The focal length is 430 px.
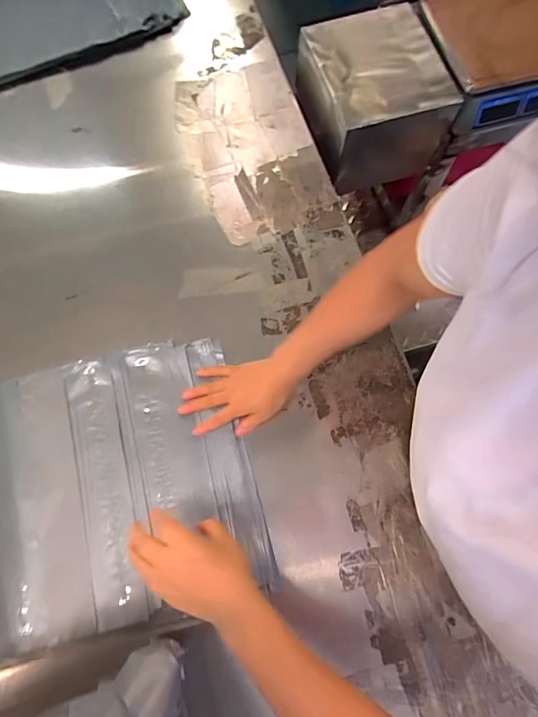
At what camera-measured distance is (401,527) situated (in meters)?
0.563

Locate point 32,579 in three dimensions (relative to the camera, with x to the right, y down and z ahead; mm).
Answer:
(-304, 285, 495)

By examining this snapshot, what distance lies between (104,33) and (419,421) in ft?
3.029

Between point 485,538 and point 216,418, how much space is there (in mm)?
369

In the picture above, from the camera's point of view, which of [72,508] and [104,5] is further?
[104,5]

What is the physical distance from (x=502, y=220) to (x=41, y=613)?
616 mm

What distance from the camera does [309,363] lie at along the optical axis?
551mm

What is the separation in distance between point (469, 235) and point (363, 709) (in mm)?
379

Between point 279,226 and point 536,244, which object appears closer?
point 536,244

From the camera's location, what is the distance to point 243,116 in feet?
2.669

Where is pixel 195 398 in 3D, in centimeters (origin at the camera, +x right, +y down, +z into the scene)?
(-10.9, 6.2, 60.2)

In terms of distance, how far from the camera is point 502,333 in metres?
0.288

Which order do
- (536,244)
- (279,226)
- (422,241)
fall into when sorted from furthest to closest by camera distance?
(279,226), (422,241), (536,244)

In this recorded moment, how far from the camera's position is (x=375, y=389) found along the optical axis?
63.6 centimetres

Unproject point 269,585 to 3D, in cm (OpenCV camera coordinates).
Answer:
(-0.1, 29.4, 52.0)

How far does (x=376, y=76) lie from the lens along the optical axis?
77.6 cm

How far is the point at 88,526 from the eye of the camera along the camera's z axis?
529 millimetres

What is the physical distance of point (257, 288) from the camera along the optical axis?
68.7 centimetres

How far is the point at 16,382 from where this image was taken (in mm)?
591

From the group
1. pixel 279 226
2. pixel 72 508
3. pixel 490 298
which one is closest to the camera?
pixel 490 298

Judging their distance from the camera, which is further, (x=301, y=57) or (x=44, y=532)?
(x=301, y=57)

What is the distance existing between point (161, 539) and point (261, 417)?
0.778 ft

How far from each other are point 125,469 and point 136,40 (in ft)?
2.654
